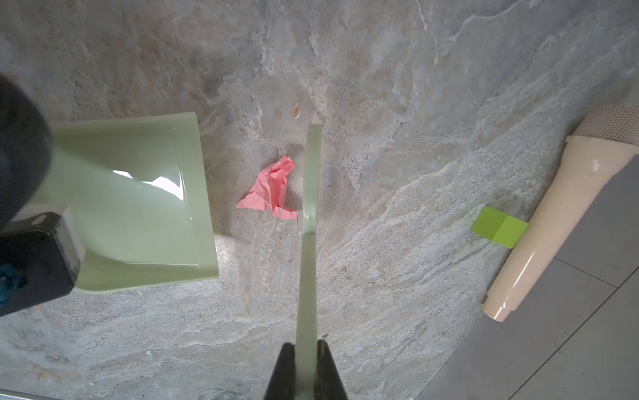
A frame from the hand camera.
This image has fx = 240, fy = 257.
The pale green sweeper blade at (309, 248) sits 10.9 centimeters from the camera.
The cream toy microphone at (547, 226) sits 28.0 centimeters from the camera.
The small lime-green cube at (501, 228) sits 26.6 centimeters from the camera.
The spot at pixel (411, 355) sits 34.1 centimeters from the camera.
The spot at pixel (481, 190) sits 28.5 centimeters from the camera.
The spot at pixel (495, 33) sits 24.0 centimeters from the camera.
